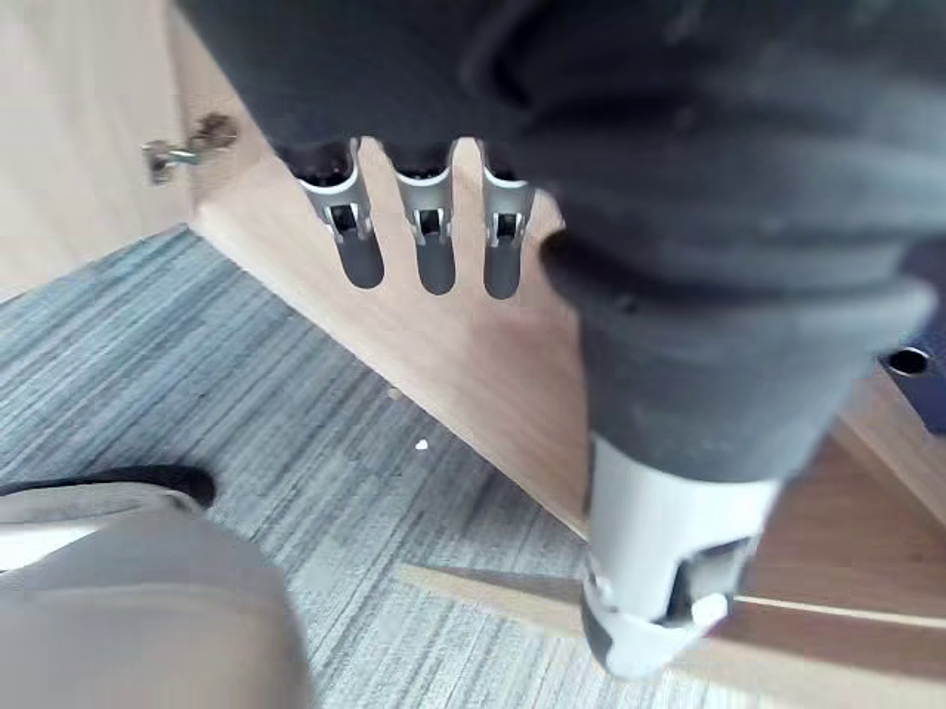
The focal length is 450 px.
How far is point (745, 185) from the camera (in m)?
0.040
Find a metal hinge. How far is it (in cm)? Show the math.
Position in the image: (215, 133)
Edges: (147, 167), (235, 124)
Size in the image = sqrt((235 - 147)^2 + (167 - 124)^2) = 98 px
Actual size ≈ 9.8 cm
Depth = focal length * actual size / size in the image = 450 * 9.8 / 98 = 45.0 cm
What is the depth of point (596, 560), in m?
0.071
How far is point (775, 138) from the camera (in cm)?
3.8
